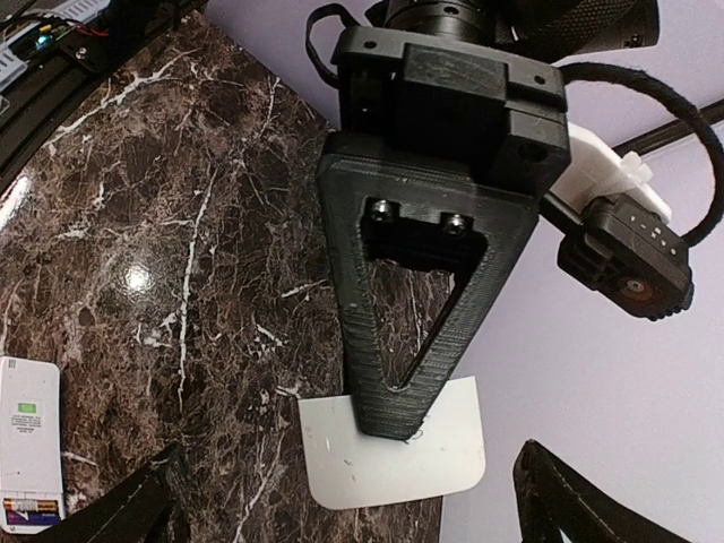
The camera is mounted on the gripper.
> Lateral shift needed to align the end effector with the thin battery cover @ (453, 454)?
29 millimeters right.
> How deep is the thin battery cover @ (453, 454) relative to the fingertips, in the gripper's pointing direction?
7 millimeters.
